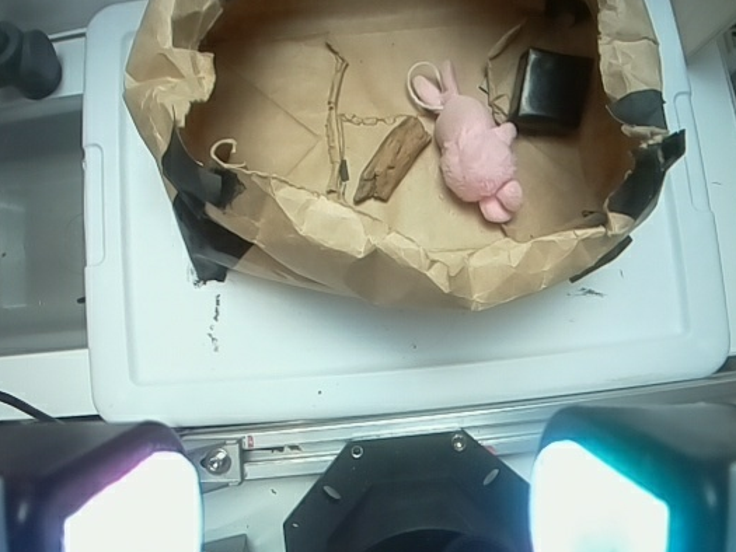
### Can you tell how far point [194, 436] is from the camera in inches? A rough figure will do. Reply in plain English.
Point [194, 436] lies at roughly 12 inches from the camera.

### Point [90, 79] closer than 30 inches to the lens? (Y/N)
Y

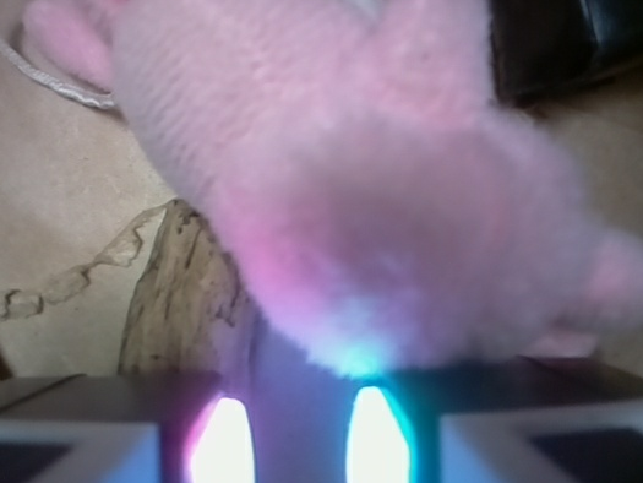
### Can you tell how far the wood chip at [183, 298] is from the camera in inches? A rough figure will do. Reply in plain English.
The wood chip at [183, 298] lies at roughly 3 inches from the camera.

### Point [567, 139] closer than 7 inches to the lens? (Y/N)
Y

